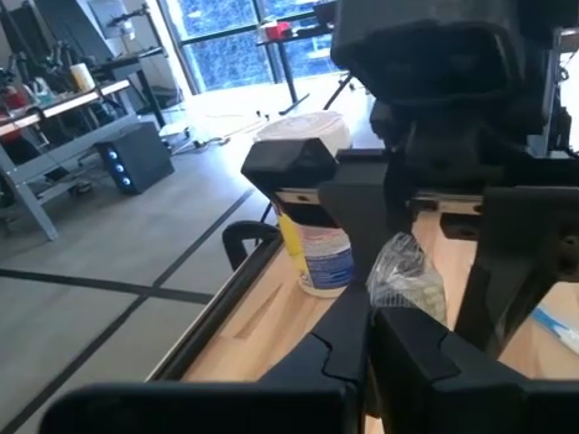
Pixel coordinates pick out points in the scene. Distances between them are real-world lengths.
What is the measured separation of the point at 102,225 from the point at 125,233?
0.349 metres

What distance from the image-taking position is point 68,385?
1.777 meters

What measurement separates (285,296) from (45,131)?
347.1 centimetres

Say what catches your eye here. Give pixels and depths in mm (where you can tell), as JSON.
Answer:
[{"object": "blue label", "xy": [330, 267], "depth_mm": 476}, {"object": "clear wrapper", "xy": [405, 278]}]

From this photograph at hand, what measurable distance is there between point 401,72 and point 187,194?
3.267 metres

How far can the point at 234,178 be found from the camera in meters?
3.313

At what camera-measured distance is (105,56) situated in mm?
3868

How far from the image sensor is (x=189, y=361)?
0.473 metres

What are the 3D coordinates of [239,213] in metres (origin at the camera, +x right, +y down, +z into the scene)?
(-0.328, -0.024, 2.746)

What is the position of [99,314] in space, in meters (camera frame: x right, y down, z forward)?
(-0.976, 0.508, 2.173)

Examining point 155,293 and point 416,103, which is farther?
point 155,293

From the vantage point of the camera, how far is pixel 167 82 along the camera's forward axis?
4922 millimetres

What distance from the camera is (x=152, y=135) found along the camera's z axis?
11.819ft

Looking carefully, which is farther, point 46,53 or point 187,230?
point 46,53

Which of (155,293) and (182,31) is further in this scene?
(182,31)

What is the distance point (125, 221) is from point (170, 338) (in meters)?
1.538

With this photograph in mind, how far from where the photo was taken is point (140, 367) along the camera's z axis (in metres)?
1.740

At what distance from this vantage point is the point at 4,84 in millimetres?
3238
